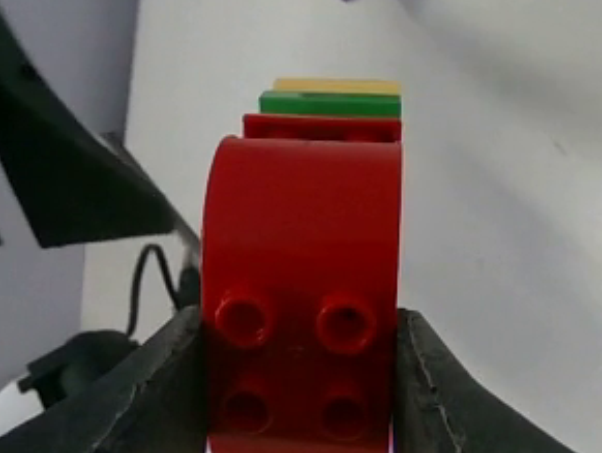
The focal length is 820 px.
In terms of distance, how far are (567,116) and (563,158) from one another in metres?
0.018

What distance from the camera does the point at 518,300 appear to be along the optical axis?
38.8 cm

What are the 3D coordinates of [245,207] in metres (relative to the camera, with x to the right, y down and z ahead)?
(-0.009, -0.003, 0.134)

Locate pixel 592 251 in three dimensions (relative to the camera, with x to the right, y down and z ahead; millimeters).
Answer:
(127, 11, 348)

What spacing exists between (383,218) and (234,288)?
0.088ft

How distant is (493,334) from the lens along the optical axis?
405 millimetres

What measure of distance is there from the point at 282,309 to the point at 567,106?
253mm

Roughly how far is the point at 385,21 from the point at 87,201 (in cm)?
21.8

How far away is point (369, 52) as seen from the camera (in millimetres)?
451

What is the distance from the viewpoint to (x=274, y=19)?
0.524 metres

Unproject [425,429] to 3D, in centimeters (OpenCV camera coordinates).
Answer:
(1.4, 2.3, 9.0)

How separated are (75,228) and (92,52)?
0.488 meters

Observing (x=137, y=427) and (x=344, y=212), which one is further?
(x=344, y=212)

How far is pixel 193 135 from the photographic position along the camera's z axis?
645mm

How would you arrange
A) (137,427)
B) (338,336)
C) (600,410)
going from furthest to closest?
(600,410) → (338,336) → (137,427)

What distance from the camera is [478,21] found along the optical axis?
38.1cm

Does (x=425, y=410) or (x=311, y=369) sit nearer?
(x=425, y=410)

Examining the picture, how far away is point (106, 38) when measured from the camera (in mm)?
742

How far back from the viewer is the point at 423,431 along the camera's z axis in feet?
0.297

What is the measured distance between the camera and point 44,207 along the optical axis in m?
0.298

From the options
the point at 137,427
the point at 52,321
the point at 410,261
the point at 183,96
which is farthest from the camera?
the point at 52,321

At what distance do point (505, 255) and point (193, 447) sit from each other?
0.291 metres

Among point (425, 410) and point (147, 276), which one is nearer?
point (425, 410)
